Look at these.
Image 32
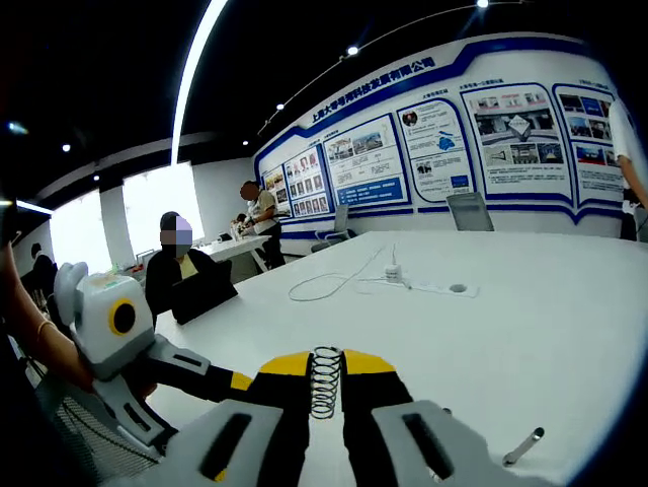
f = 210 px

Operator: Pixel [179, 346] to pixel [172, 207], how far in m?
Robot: It comes to 4.37 m.
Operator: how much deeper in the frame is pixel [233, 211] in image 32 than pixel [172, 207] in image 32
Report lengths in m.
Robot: Pixel [233, 211] in image 32 is farther by 0.93 m.
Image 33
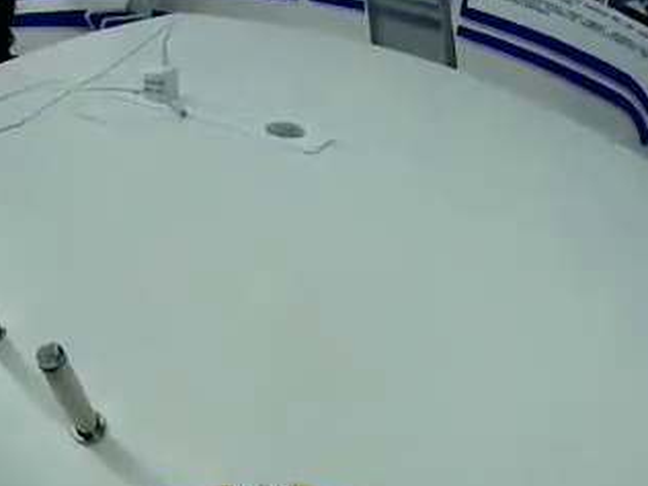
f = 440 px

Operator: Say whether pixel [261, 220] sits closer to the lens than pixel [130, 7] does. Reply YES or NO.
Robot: YES
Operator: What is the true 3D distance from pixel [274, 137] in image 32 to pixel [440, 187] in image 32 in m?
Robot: approx 3.24 m
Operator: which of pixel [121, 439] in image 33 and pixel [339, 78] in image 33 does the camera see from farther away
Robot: Pixel [339, 78] in image 33.
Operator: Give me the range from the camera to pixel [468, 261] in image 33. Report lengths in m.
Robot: The depth is 0.31 m.
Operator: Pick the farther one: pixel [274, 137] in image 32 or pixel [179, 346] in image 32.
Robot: Pixel [274, 137] in image 32 is the more distant one.
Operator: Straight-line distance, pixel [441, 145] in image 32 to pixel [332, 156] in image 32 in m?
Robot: Just about 1.56 m.
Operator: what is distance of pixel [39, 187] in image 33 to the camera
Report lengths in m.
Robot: It's 0.31 m away.
